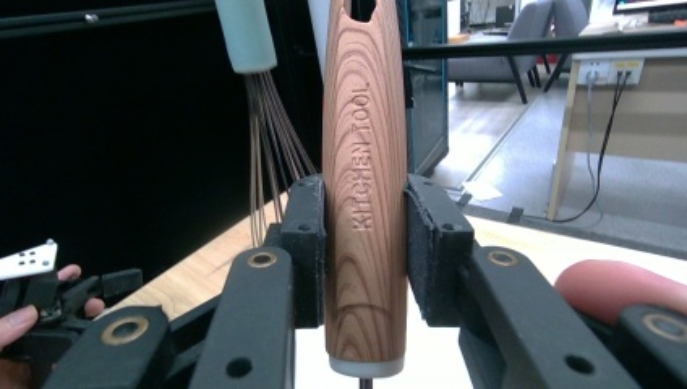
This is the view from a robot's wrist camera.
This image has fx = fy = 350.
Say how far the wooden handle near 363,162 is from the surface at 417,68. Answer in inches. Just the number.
62.9
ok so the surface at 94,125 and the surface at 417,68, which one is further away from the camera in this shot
surface at 417,68
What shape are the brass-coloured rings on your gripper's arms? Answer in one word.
Round
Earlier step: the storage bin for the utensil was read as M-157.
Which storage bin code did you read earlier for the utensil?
Bin M-157
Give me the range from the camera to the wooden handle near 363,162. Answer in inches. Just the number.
3.7
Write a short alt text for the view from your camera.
A black gripper holds a wood-patterned kitchen tool handle upright, with a whisk hanging nearby.
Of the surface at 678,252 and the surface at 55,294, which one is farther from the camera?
surface at 678,252
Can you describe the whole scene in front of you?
My black gripper jaws are on either side of an upright handle with a wood-grain pattern, above a light-coloured table. A whisk with a pale green handle hangs to the left against a black background, and part of a person's hand shows at the left edge. Behind, on the right, there are grey chairs, a desk and a wall socket with cables.
